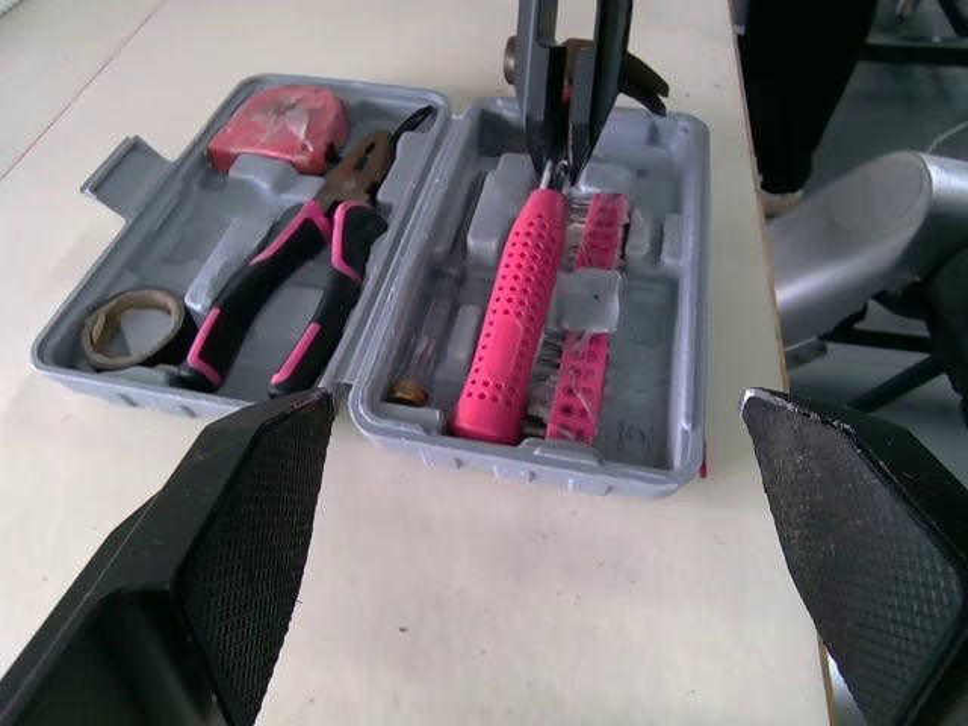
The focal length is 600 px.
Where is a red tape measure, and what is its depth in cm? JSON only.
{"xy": [282, 129], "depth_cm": 29.4}
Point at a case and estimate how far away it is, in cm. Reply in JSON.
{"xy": [607, 472], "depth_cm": 19.1}
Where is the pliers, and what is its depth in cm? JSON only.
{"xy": [276, 269], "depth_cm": 25.4}
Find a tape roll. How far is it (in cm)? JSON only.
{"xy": [135, 325], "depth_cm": 24.5}
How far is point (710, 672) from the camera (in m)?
0.178
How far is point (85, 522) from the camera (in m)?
0.206
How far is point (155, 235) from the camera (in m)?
0.269
